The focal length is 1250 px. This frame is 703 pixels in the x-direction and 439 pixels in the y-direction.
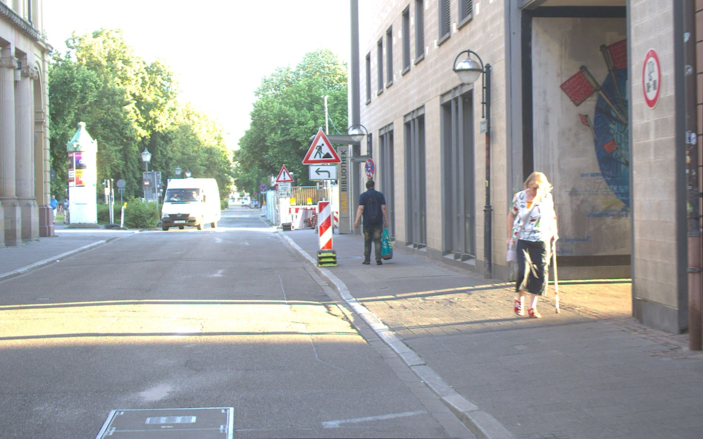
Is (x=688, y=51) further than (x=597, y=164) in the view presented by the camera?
No

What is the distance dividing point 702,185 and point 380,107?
30.1m

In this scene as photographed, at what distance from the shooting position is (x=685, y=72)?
1175 cm

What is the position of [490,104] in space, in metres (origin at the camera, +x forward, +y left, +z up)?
(21.57, -2.44, 1.89)

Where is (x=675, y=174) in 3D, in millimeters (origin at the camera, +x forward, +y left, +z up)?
(12042, -3133, 387)

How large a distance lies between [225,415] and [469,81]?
1565 cm

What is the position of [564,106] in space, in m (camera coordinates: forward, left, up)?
(19.32, -3.31, 1.66)

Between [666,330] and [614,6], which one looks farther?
[614,6]

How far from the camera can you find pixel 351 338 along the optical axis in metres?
13.9

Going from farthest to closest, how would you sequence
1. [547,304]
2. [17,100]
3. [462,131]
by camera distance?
[17,100] > [462,131] > [547,304]

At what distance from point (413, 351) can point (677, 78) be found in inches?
144

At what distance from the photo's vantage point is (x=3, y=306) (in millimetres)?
18682

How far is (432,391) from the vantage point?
33.3 feet

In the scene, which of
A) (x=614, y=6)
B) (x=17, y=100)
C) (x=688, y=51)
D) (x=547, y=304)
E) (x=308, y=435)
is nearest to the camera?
(x=308, y=435)

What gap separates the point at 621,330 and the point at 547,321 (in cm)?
148

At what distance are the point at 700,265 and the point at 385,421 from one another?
3.61 meters

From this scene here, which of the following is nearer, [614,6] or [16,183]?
[614,6]

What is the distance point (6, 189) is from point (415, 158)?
41.6 feet

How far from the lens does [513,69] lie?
19.6 m

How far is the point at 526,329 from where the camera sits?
13.5 m

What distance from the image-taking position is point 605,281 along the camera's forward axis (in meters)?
19.3

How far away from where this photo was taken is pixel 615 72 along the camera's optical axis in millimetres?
19372

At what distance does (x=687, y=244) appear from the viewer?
11.7 meters
